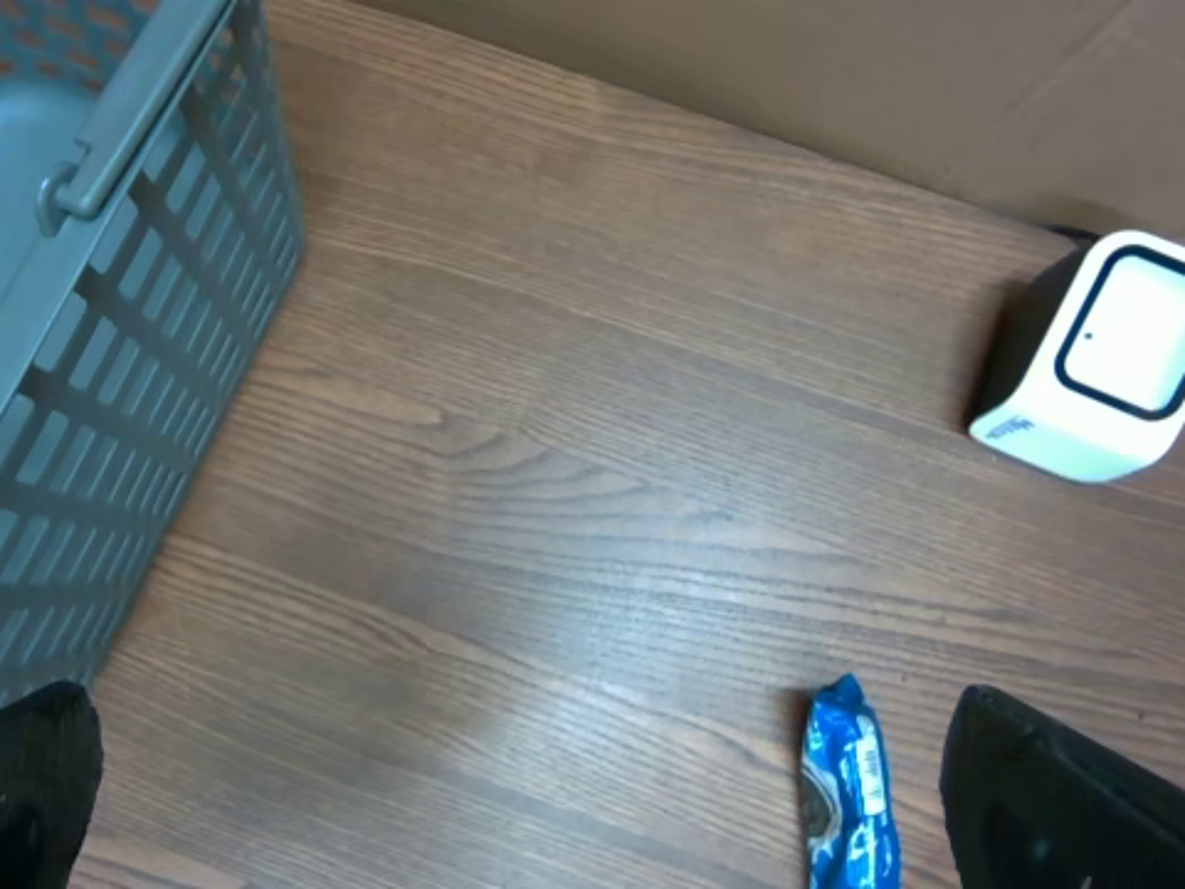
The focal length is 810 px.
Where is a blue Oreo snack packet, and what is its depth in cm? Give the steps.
Pixel: (848, 823)
Opposite edges: (804, 789), (887, 779)
Apparent size = √((887 - 804)² + (789 - 779)²) = 84 px
Real size ≈ 4.4 cm
Distance from the camera = focal length · real size / apparent size = 810 · 4.4 / 84 = 42.4 cm
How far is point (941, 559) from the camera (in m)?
0.485
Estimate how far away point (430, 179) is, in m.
0.521
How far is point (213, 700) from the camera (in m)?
0.451
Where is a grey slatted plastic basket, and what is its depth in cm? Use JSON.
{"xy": [8, 223], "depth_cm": 49.1}
